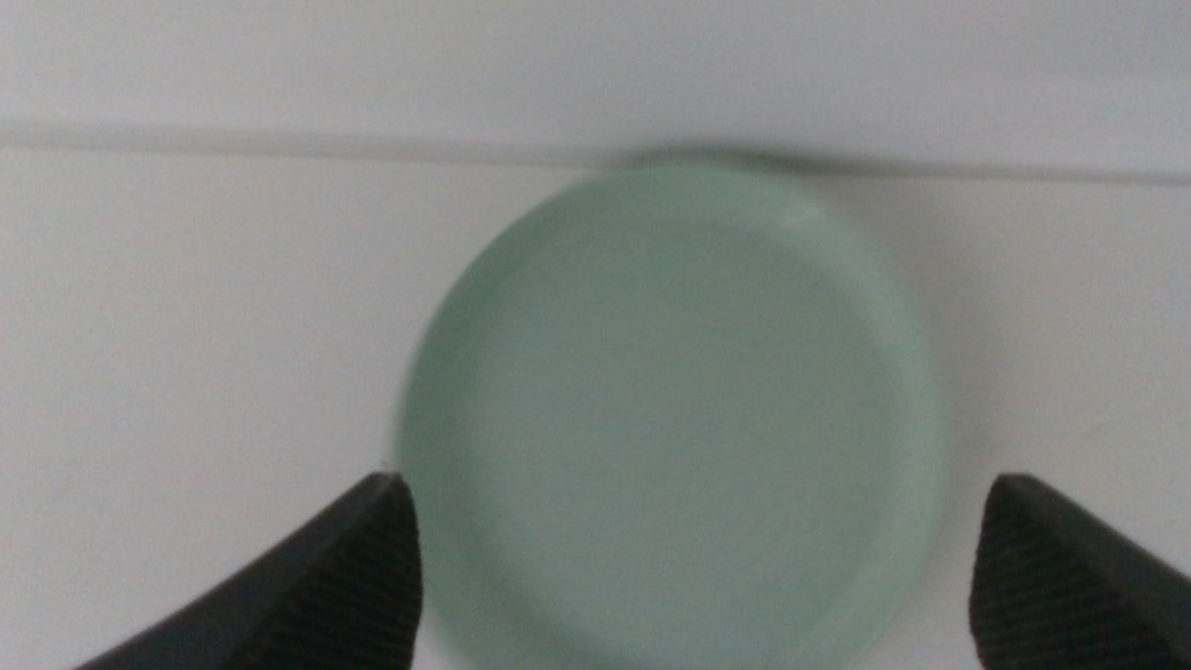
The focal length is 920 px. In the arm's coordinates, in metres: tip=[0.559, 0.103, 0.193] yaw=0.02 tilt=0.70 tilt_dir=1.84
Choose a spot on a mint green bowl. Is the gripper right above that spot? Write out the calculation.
Mint green bowl: at (676, 416)
Spot straight below the gripper: (785, 591)
Gap right in the picture ≈ -0.033 m
Gap up in the picture ≈ 0.057 m
Picture right, in the arm's axes = (cos(yaw), sin(yaw)) = (cos(0.02), sin(0.02)) = (1.000, 0.020)
Picture up, in the arm's axes = (-sin(yaw), cos(yaw)) = (-0.020, 1.000)
Move = gap right × picture right + gap up × picture up = -0.033 × (1.000, 0.020) + 0.057 × (-0.020, 1.000) = (-0.034, 0.056) m
Goal = tip + move = (0.559, 0.103) + (-0.034, 0.056) = (0.525, 0.159) m
Length of the move = √((-0.034)² + 0.056²) = 0.066 m
Lined up (within 0.02 m)? 0.066 ≥ 0.02, so no
